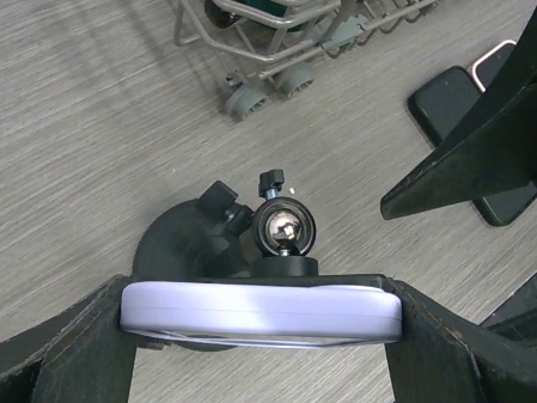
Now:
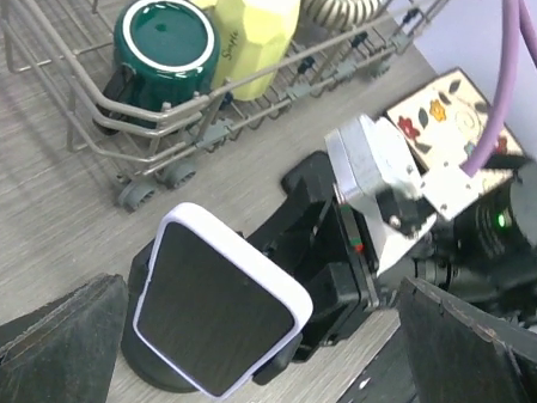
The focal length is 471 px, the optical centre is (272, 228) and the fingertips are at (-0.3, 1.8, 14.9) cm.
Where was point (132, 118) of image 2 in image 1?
[257, 1]
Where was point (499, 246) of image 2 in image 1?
out of view
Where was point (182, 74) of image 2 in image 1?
out of view
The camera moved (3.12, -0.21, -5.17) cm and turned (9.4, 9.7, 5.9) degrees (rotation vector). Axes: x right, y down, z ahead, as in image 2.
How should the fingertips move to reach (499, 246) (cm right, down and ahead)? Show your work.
Match in image 1: out of view, so can't triangulate
Depth by eye: about 24.4 cm
Right of the camera = (x - centre x) * depth / focal length = (499 - 272) * 24.4 / 471 = 11.8 cm
Down from the camera = (y - centre y) * depth / focal length = (246 - 228) * 24.4 / 471 = 0.9 cm
Offset = (right, down, depth) - fingertips = (11.8, 0.9, 24.4) - (-0.3, 1.8, 14.9) = (12.1, -0.9, 9.5) cm
Would the fingertips close on that exact spot? no
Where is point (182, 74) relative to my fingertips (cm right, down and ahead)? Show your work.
Match in image 1: out of view, so can't triangulate
Depth by eye: about 35.4 cm
Right of the camera = (x - centre x) * depth / focal length = (182 - 272) * 35.4 / 471 = -6.8 cm
Down from the camera = (y - centre y) * depth / focal length = (74 - 228) * 35.4 / 471 = -11.6 cm
Offset = (right, down, depth) - fingertips = (-6.8, -11.6, 35.4) - (-0.3, 1.8, 14.9) = (-6.5, -13.4, 20.5) cm
Would the fingertips close on that exact spot? no
